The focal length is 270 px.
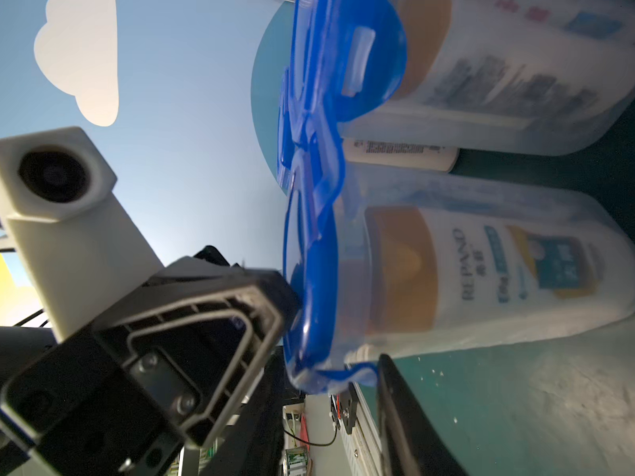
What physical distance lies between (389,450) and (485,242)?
2.85 inches

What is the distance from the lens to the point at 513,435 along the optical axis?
17.3 cm

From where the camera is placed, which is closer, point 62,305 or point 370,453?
point 62,305

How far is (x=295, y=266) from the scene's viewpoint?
0.095 m

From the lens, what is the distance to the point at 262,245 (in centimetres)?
78.3

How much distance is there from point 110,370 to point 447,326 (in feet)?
0.412

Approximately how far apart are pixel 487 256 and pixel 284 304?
0.074 meters

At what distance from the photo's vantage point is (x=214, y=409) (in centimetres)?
10.6

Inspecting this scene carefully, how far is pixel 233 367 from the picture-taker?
9.6cm

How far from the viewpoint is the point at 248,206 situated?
29.39 inches

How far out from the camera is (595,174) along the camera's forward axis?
127 mm

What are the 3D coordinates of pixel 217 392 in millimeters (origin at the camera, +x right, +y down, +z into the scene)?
(-37, 53, 102)

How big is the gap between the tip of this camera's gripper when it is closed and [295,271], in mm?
36

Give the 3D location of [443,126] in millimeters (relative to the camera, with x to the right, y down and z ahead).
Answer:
(56, -46, 114)

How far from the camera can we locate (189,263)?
12.7 cm

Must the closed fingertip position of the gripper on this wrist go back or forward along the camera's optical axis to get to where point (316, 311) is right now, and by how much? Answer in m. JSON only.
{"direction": "back", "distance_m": 0.021}

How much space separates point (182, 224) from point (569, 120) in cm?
77.5

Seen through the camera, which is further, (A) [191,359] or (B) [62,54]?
(B) [62,54]

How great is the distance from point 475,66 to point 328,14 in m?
0.059

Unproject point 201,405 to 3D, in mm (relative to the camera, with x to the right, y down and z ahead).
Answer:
(-44, 59, 106)

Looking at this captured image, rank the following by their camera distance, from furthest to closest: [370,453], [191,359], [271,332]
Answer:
[370,453]
[191,359]
[271,332]

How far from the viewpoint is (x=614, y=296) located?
107 millimetres

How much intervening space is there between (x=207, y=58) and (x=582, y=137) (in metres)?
0.749

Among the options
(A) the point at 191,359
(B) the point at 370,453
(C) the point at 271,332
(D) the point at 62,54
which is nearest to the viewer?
(C) the point at 271,332

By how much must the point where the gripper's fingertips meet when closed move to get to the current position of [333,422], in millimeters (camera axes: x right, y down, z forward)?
(31, 299, 460)

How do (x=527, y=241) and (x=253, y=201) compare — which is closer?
(x=527, y=241)

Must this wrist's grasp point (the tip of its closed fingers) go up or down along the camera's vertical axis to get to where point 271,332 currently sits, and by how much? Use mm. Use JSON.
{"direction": "up", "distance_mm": 18}
